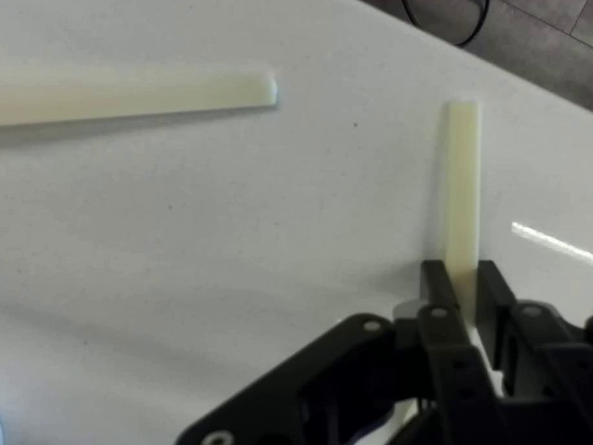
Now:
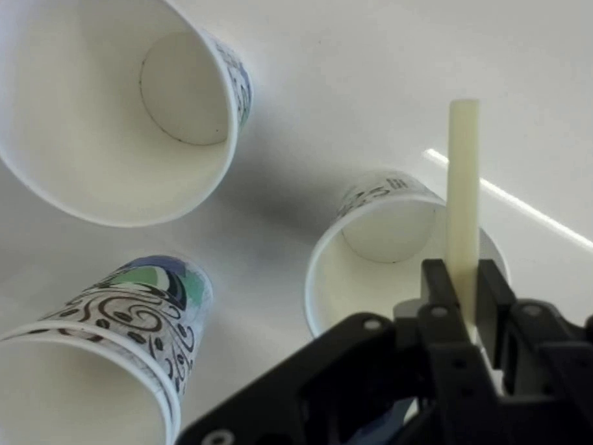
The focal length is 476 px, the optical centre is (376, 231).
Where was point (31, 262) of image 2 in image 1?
out of view
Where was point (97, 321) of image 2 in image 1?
out of view
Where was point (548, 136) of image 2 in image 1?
hidden
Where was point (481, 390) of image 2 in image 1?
on the gripper
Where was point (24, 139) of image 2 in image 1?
out of view
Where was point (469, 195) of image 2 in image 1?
moved
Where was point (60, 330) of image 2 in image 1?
out of view
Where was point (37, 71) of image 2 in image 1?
out of view
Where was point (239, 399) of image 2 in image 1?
on the gripper
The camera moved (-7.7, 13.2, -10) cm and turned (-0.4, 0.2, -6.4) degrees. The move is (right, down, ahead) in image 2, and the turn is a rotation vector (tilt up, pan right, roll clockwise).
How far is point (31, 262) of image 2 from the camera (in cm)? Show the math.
Match in image 1: out of view, so can't triangulate
Depth by eye ~ 30.5 cm
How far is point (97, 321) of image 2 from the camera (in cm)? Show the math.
Match in image 1: out of view, so can't triangulate
Depth by eye ~ 20.3 cm
